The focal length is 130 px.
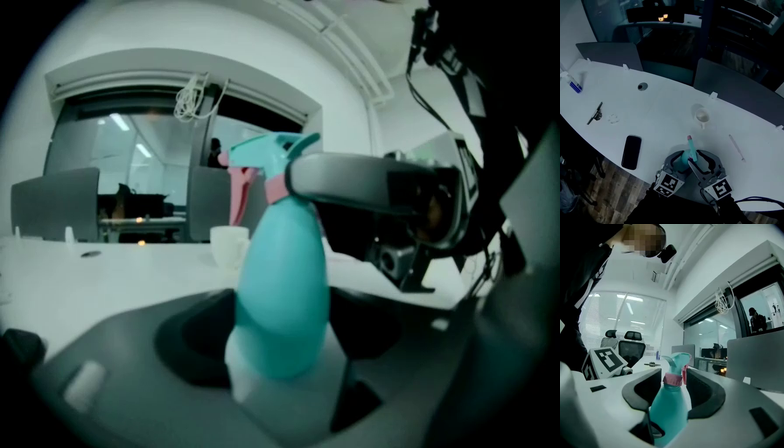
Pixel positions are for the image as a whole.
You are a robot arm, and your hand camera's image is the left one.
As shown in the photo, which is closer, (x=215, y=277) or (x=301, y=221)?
(x=301, y=221)

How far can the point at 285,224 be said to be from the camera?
76mm

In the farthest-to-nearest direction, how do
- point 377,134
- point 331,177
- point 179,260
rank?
1. point 377,134
2. point 179,260
3. point 331,177

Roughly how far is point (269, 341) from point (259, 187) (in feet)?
1.485

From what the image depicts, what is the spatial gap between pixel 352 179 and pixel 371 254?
0.109 meters

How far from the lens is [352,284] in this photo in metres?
0.217

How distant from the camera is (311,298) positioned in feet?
0.219

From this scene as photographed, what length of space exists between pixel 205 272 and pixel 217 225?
0.693 ft

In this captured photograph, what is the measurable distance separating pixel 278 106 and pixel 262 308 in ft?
3.967

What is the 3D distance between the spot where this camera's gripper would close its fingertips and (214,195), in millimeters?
386

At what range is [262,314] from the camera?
0.212ft

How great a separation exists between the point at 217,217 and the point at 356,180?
1.391 feet

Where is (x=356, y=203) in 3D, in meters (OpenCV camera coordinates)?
(0.039, -0.011, 0.062)

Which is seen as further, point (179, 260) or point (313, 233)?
point (179, 260)

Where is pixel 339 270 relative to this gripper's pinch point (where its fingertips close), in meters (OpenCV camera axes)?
(0.123, 0.050, 0.169)

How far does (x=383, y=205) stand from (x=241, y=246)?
0.232 m

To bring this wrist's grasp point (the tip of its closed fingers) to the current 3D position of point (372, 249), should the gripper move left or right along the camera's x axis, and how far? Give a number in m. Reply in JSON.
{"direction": "right", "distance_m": 0.091}

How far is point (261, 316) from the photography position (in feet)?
0.213

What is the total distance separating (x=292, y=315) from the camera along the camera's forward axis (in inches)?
2.46

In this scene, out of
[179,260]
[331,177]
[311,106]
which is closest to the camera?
[331,177]

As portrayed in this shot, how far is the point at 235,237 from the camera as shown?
0.770 feet

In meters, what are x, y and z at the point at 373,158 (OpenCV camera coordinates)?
(0.047, -0.034, 0.055)

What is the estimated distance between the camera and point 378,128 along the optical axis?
1.333 meters

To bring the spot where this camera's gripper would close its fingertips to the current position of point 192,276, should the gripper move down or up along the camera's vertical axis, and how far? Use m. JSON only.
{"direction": "down", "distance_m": 0.040}

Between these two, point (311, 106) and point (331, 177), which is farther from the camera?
point (311, 106)

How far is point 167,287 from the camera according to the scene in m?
0.156

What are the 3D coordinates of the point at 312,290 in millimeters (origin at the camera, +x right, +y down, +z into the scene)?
(17, 37, 68)
